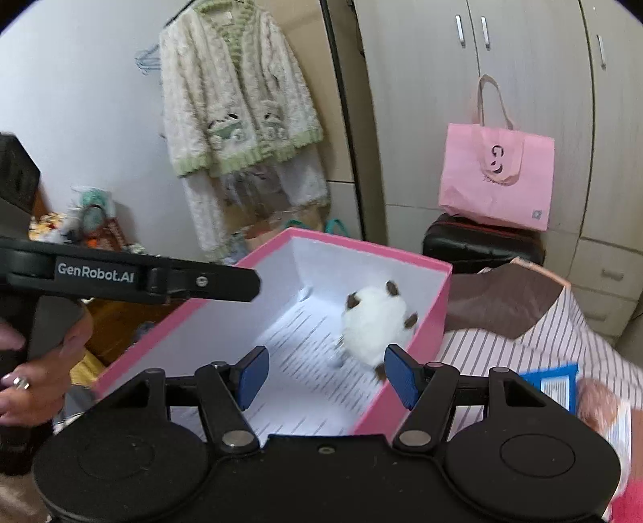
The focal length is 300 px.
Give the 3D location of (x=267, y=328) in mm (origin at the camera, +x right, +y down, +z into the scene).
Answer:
(-74, 57, 376)

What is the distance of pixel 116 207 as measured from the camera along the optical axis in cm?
112.5

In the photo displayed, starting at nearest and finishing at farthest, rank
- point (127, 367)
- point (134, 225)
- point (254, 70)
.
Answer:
1. point (127, 367)
2. point (254, 70)
3. point (134, 225)

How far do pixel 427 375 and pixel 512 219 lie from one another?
74.5 centimetres

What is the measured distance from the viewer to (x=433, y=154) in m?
0.828

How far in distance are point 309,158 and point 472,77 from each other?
710 millimetres

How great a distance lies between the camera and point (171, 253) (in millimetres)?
1432

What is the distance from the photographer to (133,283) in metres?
0.099

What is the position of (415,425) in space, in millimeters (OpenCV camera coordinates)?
(21, 32, 61)

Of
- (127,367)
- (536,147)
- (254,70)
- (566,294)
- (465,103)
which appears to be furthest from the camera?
(254,70)

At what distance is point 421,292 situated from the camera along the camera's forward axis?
0.286 m

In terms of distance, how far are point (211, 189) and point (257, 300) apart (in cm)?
74.2

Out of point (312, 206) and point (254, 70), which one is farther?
point (312, 206)

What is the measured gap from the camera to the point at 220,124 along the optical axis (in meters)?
0.801

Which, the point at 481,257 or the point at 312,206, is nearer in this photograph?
the point at 481,257

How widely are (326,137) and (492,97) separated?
0.681m

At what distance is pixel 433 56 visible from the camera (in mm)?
633

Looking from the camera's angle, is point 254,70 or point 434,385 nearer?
point 434,385

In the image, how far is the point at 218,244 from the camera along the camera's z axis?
101.8 cm

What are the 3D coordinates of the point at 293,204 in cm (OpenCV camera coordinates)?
(-13.7, -34.2, 124.8)

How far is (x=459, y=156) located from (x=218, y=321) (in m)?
0.739

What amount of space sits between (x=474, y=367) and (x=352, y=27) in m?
1.258

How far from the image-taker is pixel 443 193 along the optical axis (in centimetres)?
75.4
